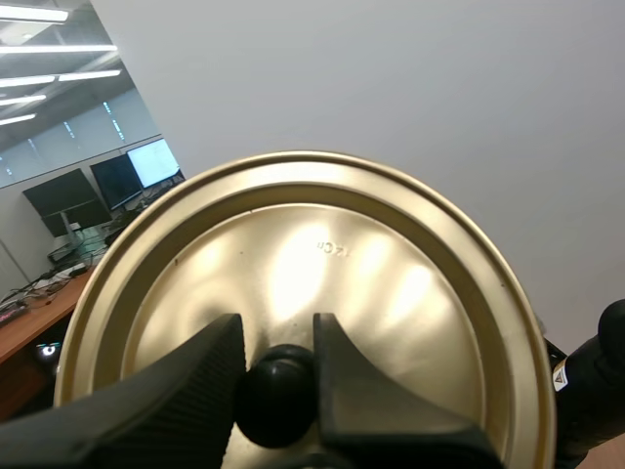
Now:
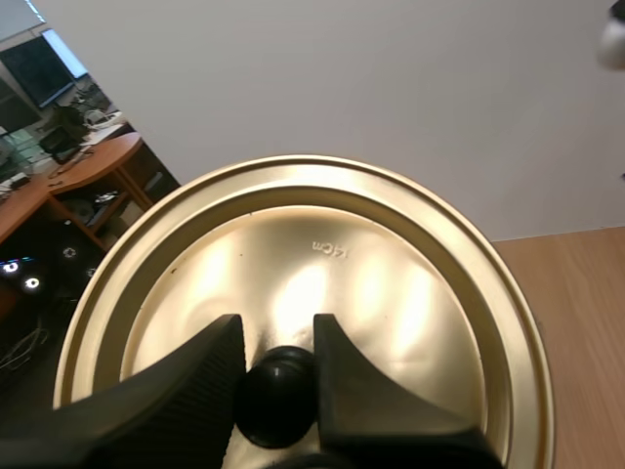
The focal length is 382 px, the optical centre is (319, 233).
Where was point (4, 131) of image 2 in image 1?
[78, 226]
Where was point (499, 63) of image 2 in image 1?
[506, 217]
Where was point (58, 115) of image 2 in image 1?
[123, 217]
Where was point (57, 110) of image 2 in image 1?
[123, 213]
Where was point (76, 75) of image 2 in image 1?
[145, 185]
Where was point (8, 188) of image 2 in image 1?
[67, 275]
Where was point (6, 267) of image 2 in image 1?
[45, 349]
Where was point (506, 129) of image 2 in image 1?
[515, 266]
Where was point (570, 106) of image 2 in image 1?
[565, 252]
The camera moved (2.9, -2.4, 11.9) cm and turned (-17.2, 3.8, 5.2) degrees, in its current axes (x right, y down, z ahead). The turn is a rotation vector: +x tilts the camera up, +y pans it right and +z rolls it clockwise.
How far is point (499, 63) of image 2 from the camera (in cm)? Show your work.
In image 1: (506, 217)
Lens distortion: small
Corrected for the turn = (506, 217) rotated by (17.2, -3.8, -5.2) degrees = (479, 83)
Shift in x = 479 - 499 = -20 px
Pixels from centre = 479 - 319 = 160 px
Depth = (focal length * move right - pixels from centre * move ahead) / shift = (382 * 2.9 - 160 * 11.9) / (-20) = (1107.8 - 1904) / (-20) = -796.2 / (-20) = 39.8 cm
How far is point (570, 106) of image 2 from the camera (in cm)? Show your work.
In image 1: (565, 252)
Lens distortion: small
Corrected for the turn = (565, 252) rotated by (17.2, -3.8, -5.2) degrees = (535, 115)
Shift in x = 535 - 570 = -35 px
Pixels from centre = 535 - 319 = 216 px
Depth = (focal length * move right - pixels from centre * move ahead) / shift = (382 * 2.9 - 216 * 11.9) / (-35) = (1107.8 - 2570.4) / (-35) = -1462.6 / (-35) = 41.8 cm
